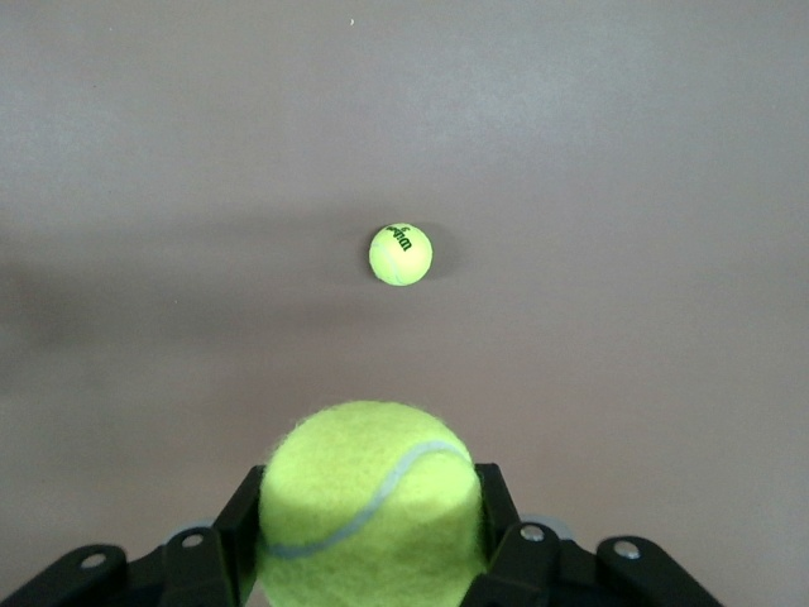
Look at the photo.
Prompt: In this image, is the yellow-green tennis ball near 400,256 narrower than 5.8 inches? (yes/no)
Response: Yes

